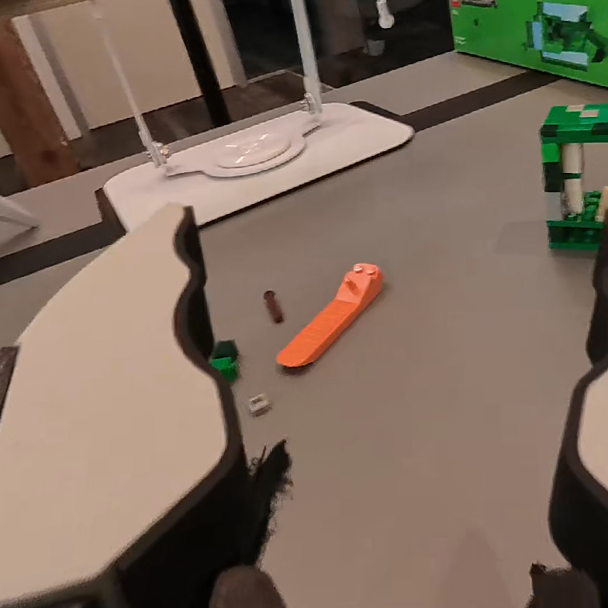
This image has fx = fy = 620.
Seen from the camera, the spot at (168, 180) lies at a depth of 0.519 m.
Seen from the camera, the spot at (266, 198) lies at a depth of 0.441 m.
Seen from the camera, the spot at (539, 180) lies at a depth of 0.367 m.
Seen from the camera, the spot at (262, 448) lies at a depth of 0.249 m.
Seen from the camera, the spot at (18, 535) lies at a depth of 0.072 m.
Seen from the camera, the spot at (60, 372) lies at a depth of 0.090 m.
